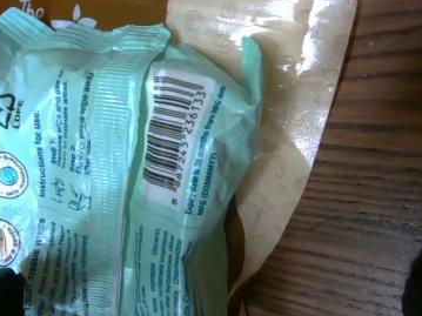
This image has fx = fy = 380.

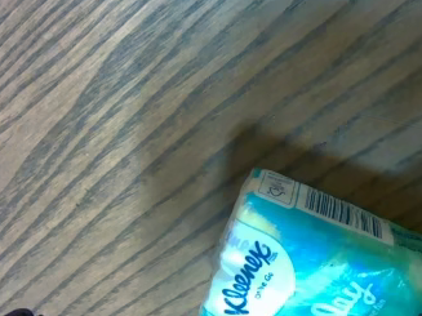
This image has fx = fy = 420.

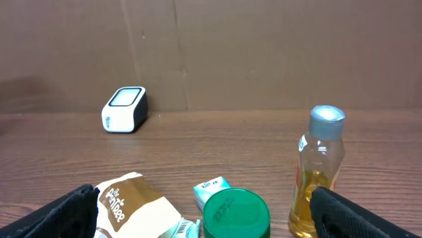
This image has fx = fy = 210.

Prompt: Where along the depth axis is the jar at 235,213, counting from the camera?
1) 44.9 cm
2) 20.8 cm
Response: 2)

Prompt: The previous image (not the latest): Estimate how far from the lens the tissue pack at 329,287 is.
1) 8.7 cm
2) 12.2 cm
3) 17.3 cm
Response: 2)

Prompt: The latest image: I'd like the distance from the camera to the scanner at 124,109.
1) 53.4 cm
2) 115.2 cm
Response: 1)

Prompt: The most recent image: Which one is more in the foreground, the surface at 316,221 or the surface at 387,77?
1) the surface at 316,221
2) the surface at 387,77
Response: 1)

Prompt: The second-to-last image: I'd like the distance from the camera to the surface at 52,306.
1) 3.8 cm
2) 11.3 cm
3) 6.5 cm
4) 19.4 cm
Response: 4)

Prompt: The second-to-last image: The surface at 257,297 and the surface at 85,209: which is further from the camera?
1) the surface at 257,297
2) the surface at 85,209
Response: 2)

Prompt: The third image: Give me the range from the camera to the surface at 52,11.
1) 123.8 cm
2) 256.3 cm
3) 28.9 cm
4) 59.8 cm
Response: 4)

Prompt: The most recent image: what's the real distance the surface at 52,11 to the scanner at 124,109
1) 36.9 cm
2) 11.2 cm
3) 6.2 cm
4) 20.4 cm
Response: 1)

